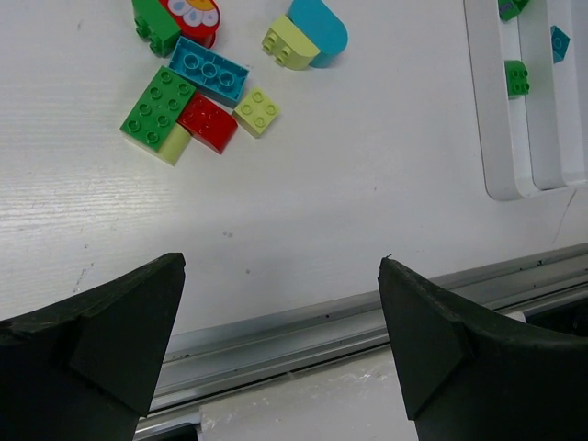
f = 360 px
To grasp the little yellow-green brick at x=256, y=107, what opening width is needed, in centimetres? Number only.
3.2

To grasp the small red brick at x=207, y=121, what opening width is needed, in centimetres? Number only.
4.5

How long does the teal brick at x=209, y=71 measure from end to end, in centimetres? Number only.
6.6

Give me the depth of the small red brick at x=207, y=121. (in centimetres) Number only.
31.1

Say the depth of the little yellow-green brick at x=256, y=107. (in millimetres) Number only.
325

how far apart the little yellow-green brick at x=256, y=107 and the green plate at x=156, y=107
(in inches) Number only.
3.4

